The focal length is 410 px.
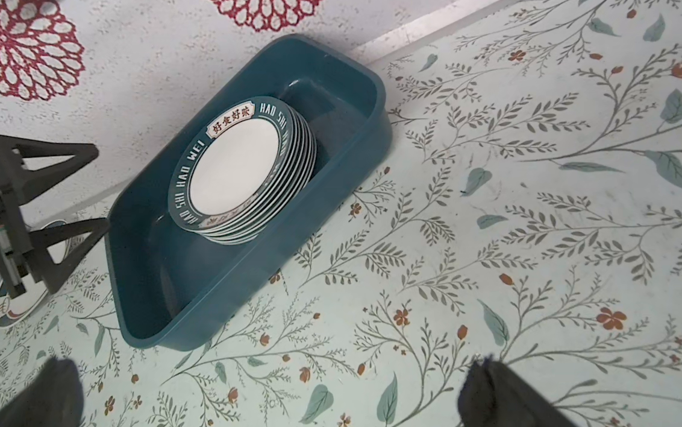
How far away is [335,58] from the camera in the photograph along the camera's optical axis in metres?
0.443

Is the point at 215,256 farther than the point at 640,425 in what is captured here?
Yes

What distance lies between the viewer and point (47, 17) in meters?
0.455

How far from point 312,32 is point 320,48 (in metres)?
0.077

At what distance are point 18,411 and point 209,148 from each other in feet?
1.549

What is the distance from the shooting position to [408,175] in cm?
42.1

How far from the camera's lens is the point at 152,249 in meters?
0.530

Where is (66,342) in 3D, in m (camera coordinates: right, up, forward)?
(-0.381, -0.167, 0.536)

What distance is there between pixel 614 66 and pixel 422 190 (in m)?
0.191

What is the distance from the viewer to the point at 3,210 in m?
0.277

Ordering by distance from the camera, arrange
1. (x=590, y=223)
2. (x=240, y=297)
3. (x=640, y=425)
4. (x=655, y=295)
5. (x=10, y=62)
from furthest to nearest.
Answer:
(x=10, y=62) → (x=240, y=297) → (x=590, y=223) → (x=655, y=295) → (x=640, y=425)

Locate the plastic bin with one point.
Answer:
(358,116)

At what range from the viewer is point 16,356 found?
0.572m

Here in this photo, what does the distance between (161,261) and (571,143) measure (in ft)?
1.541

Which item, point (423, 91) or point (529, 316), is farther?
point (423, 91)

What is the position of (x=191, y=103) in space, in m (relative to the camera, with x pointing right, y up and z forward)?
(-0.236, 0.162, 0.595)

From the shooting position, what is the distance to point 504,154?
387 mm

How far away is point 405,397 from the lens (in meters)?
0.332
